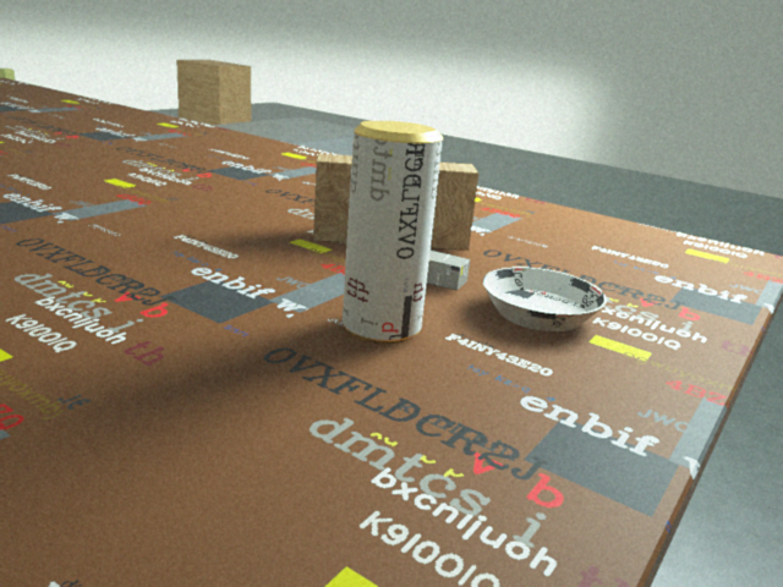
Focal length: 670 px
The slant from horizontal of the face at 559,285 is 55 degrees.
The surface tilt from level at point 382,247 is 90 degrees.
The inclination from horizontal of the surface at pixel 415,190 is 90 degrees.
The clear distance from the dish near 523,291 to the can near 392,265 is 6 cm.
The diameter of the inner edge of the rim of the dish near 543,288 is 9 cm.
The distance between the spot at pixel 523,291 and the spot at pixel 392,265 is 16 cm.
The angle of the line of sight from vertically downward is 68 degrees.
